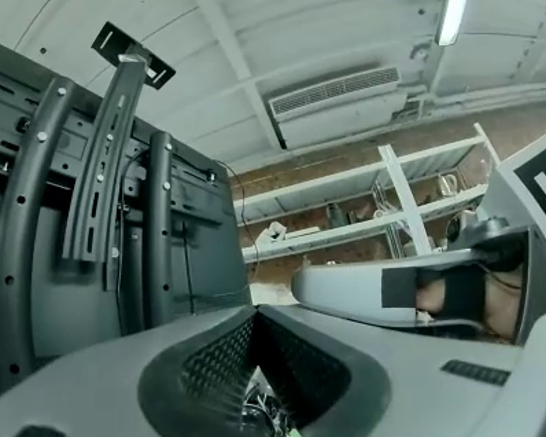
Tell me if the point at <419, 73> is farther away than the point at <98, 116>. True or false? True.
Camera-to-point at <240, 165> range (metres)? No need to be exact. 2.6 m.
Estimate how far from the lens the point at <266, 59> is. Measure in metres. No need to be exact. 1.5 m.
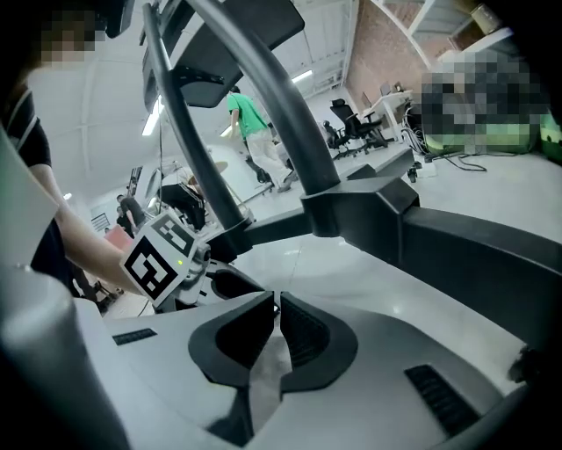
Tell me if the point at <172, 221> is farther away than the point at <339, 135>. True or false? False.
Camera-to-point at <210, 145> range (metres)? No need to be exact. 3.8 m.
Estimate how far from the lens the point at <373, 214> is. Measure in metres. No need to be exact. 0.1 m.
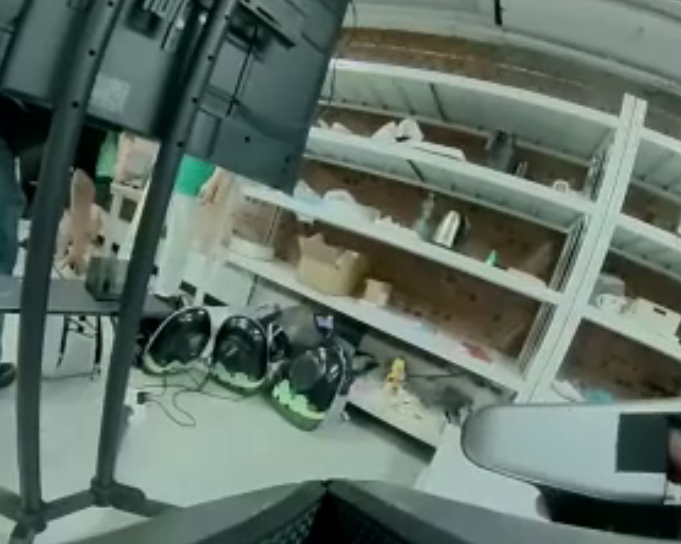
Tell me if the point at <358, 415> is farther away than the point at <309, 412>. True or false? True.
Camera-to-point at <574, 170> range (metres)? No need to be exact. 2.1 m.
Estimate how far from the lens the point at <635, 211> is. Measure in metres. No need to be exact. 1.9 m.
